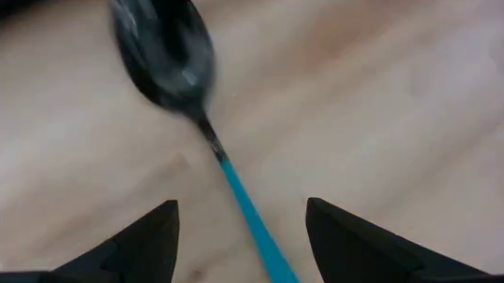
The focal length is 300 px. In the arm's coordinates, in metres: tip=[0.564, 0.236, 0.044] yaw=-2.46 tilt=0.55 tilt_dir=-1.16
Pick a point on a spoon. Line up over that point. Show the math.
Spoon: at (161, 32)
Spot straight below the gripper: (223, 213)
Error right in the image ≈ -0.032 m
Error up in the image ≈ 0.079 m
Image right, in the arm's axes = (cos(yaw), sin(yaw)) = (cos(-2.46), sin(-2.46)) = (-0.777, -0.630)
Image up, in the arm's axes = (-sin(yaw), cos(yaw)) = (0.630, -0.777)
Move = error right × image right + error up × image up = -0.032 × (-0.777, -0.630) + 0.079 × (0.630, -0.777) = (0.075, -0.041) m
Goal = tip + move = (0.564, 0.236) + (0.075, -0.041) = (0.639, 0.195) m
Distance to move = √(0.075² + (-0.041)²) = 0.085 m
Lined up before moving (within 0.02 m)? 0.085 ≥ 0.02, so no
